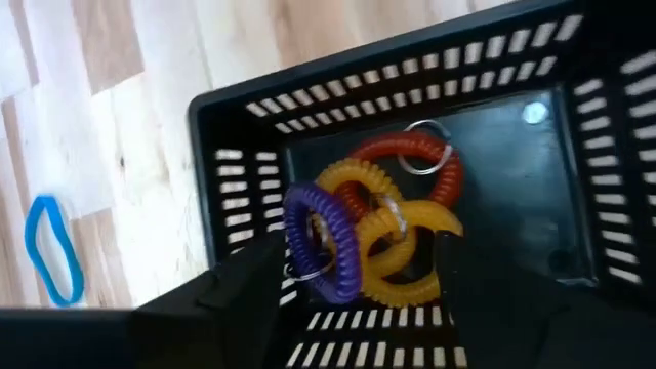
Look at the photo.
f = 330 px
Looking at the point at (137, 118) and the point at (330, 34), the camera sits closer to the point at (330, 34).
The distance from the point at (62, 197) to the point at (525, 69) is 28.2 centimeters.
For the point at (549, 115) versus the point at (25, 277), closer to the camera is the point at (549, 115).
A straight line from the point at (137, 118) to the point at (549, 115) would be 22.2 centimeters long.
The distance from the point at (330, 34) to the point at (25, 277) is 27.3 centimeters.
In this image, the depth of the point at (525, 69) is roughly 12.3 centimeters.
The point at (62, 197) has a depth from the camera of 22.7 centimeters.
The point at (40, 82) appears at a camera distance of 23.2 centimeters.
